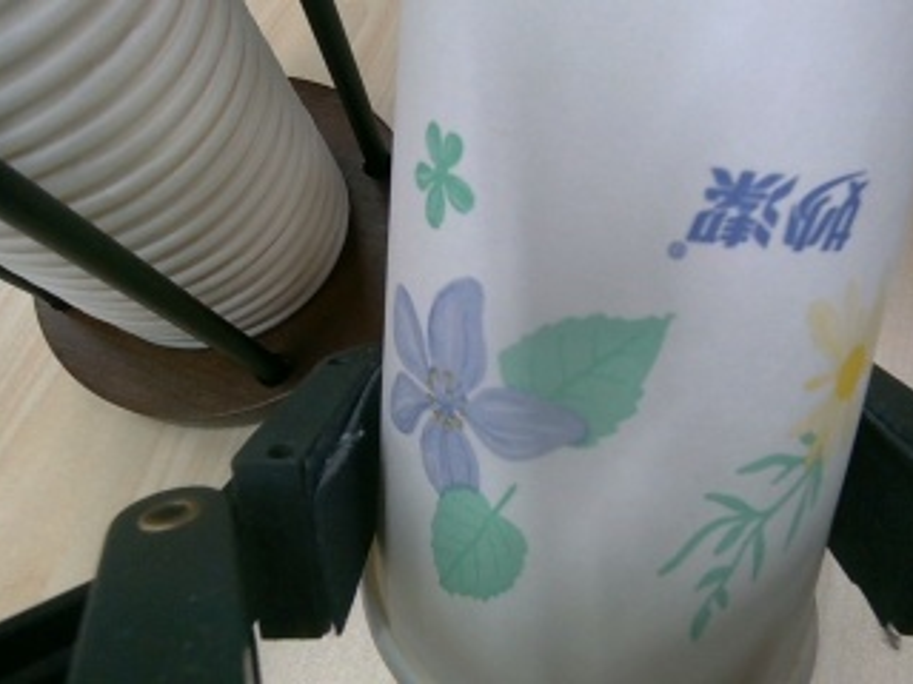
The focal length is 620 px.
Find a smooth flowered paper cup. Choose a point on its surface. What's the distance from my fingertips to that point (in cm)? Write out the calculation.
Where the fingertips would meet: pixel (581, 383), depth ~ 11.4 cm
Smooth flowered paper cup: pixel (609, 329), depth ~ 4.8 cm
Forward = object depth - fingertip depth = 4.8 - 11.4 = -6.6 cm
Right of the fingertips ~ -0.3 cm
Down from the fingertips ~ -0.8 cm
Distance = sqrt(forward**2 + right**2 + down**2) = sqrt((-6.6)**2 + (-0.3)**2 + (-0.8)**2) = 6.7 cm
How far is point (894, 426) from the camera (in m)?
0.07
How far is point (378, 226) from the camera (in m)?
0.17
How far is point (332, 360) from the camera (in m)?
0.08
